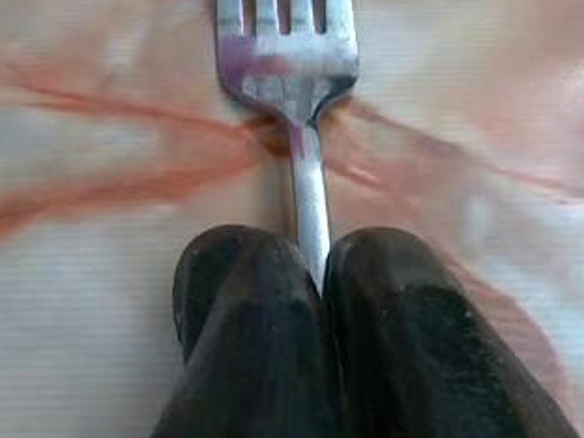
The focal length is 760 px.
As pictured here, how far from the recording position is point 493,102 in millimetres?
131

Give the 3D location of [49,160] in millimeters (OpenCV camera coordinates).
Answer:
(-39, -9, 118)

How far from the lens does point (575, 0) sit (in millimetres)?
146

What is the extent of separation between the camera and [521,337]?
0.11 metres

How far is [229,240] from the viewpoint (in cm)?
10.6

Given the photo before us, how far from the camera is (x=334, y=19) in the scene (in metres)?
0.14

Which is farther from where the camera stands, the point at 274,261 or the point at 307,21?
the point at 307,21

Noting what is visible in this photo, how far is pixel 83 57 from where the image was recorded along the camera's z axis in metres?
0.13

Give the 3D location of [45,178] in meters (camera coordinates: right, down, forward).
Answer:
(-0.039, -0.006, 0.116)

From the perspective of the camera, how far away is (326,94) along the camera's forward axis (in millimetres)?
127

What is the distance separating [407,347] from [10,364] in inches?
2.24

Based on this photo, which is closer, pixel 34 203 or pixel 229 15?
pixel 34 203

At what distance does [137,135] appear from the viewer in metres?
0.12

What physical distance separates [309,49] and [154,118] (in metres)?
0.03

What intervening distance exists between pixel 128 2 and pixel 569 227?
8.4 centimetres

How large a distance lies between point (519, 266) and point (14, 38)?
0.09 metres

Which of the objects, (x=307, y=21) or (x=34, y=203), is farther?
(x=307, y=21)

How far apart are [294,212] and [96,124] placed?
36mm

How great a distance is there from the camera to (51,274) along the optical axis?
108 millimetres

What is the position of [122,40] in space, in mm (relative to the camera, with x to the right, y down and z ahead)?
(-30, -31, 132)

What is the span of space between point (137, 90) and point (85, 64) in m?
0.01
